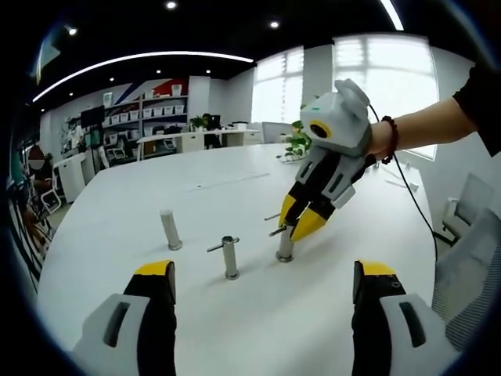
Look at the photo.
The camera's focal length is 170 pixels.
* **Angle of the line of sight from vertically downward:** 67°
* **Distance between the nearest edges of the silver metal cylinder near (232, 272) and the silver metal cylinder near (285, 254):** 0.062 metres
